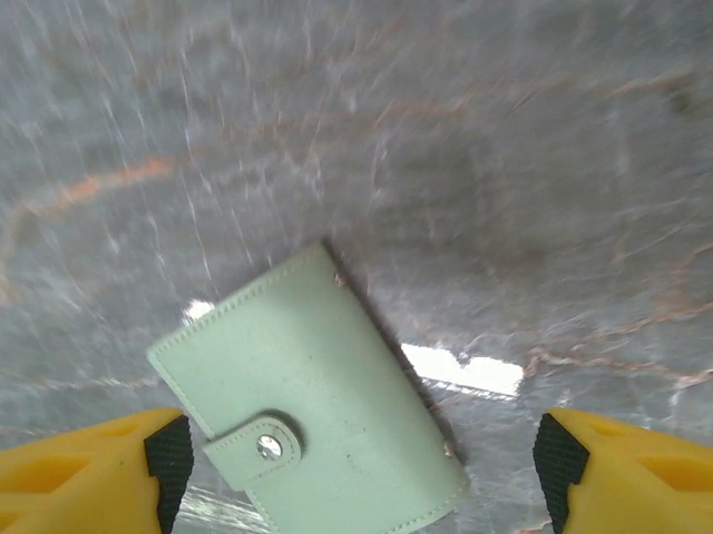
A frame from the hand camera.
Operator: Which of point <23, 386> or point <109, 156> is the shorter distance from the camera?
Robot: Point <109, 156>
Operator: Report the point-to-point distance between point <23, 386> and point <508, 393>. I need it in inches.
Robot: 8.4 inches
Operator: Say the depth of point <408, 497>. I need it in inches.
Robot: 6.0 inches
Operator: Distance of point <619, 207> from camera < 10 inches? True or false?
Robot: True
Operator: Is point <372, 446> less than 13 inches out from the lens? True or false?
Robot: True
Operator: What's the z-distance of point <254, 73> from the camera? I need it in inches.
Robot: 6.0 inches
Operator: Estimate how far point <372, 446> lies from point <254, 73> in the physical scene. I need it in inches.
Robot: 5.4 inches
